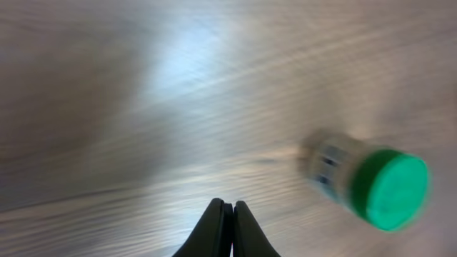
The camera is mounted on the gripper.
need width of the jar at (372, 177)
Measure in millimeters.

Roughly 65 millimeters

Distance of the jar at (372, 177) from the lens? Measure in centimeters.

Roughly 19.5 centimeters

